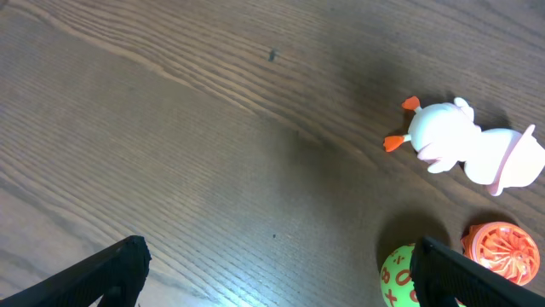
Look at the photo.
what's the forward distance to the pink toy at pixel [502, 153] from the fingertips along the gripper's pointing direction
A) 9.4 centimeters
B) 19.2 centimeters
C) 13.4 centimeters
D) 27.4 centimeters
C)
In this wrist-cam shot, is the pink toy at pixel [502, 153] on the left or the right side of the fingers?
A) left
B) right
B)
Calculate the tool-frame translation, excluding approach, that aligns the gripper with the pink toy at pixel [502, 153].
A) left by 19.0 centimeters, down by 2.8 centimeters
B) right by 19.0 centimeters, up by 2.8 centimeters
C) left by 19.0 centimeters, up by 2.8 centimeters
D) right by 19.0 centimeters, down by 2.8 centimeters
D)
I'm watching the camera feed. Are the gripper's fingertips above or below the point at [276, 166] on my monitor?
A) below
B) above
A)
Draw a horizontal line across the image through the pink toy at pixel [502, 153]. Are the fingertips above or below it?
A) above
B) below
B)
